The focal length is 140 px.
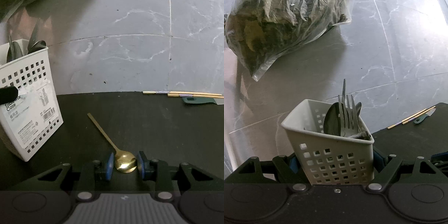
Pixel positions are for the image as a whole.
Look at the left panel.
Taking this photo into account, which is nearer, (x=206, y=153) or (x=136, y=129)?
(x=206, y=153)

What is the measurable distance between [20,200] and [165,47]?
334mm

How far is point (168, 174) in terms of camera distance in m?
0.073

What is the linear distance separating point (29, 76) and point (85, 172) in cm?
15.3

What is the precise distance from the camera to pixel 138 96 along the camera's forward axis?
0.318 m

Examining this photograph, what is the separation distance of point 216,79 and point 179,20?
181 mm

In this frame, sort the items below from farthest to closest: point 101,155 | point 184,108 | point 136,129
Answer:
point 184,108
point 136,129
point 101,155

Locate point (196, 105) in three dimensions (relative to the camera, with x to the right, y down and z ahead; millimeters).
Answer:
(184, -17, 268)

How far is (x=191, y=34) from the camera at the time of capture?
0.244m

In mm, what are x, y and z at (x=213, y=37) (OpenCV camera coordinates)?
(232, -187, 231)

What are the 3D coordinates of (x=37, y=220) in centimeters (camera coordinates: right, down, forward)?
(-3.0, 3.9, 3.5)

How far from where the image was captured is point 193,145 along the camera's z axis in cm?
17.7

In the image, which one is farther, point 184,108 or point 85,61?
point 85,61

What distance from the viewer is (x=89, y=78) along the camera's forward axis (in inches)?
13.30

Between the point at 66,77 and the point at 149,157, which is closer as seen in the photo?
the point at 149,157

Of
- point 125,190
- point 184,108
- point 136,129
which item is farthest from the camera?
point 184,108

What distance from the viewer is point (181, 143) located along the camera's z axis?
18.4cm

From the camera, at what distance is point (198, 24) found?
226 millimetres

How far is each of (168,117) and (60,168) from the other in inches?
8.37

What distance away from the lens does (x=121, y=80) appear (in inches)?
13.02

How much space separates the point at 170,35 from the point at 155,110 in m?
0.172

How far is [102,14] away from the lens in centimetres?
25.0

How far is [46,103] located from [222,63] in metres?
0.401
